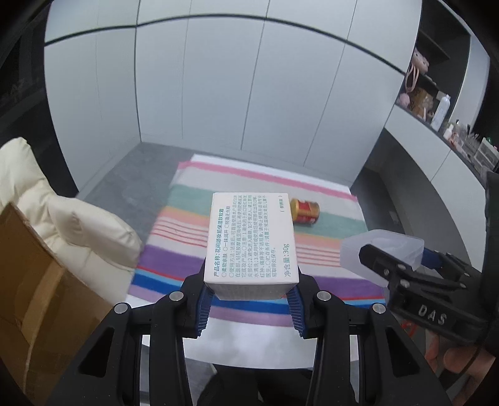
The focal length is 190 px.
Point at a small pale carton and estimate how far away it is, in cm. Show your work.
Position in the image: (252, 250)
Endpoints: (207, 246), (295, 246)
Size in the image = 295 - 207 = 88 px
Actual size ≈ 4.1 cm
Depth = focal length × actual size / size in the image = 190 × 4.1 / 88 = 8.9 cm
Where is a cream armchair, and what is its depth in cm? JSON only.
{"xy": [99, 248], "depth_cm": 32.8}
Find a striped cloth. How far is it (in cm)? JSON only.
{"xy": [174, 254], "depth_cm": 35.6}
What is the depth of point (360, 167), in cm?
123.7
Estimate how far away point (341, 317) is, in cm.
6.0
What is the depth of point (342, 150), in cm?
118.0
